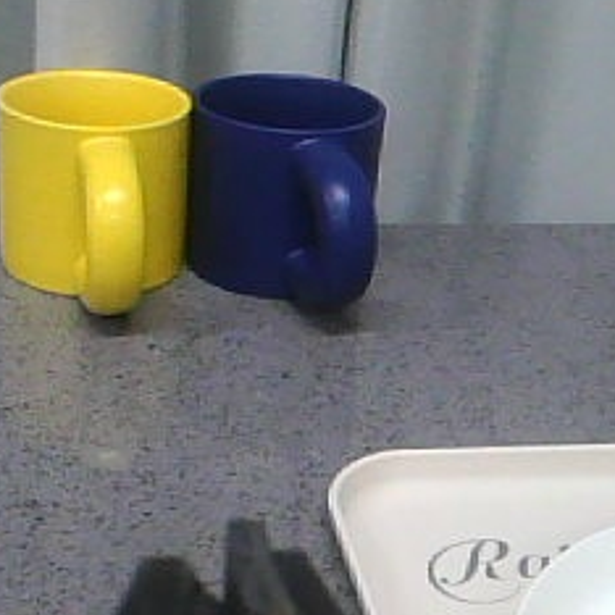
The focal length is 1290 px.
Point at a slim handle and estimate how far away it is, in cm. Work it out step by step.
Location: (114, 266)
Edges: (110, 137), (110, 314)
Apparent size = 314 − 137 = 177 px
Real size ≈ 7.4 cm
Distance = focal length × real size / apparent size = 1290 × 7.4 / 177 = 53.9 cm
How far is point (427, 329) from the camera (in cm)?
56.9
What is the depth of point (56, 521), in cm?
42.8
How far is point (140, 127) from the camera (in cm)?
55.0
